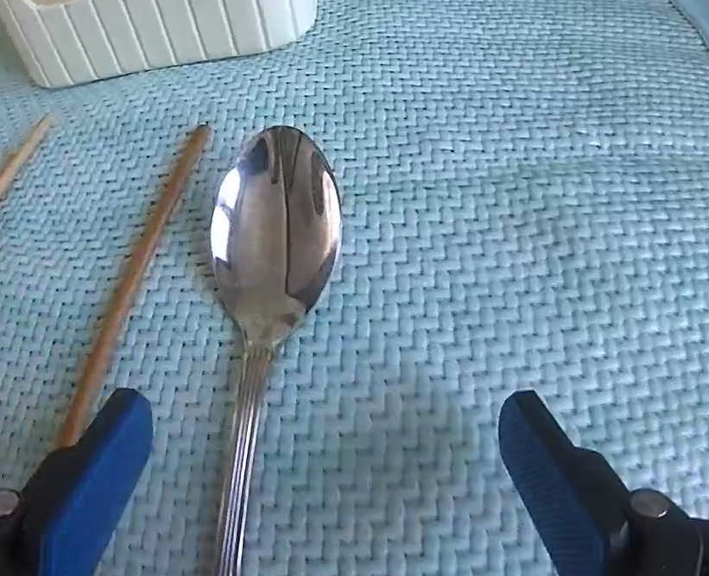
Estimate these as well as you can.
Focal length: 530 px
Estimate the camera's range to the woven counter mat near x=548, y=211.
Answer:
Approximately 167mm
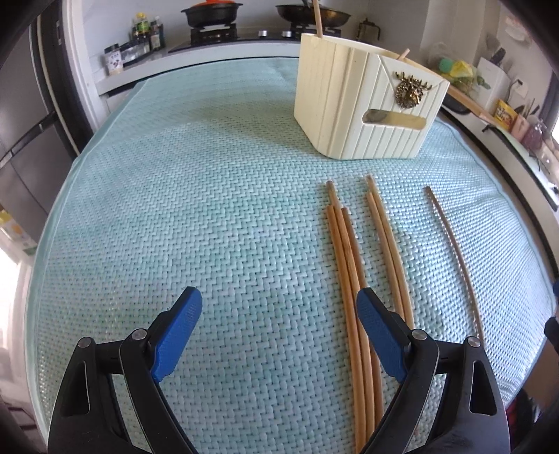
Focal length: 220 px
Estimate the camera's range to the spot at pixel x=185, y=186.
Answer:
Approximately 194mm
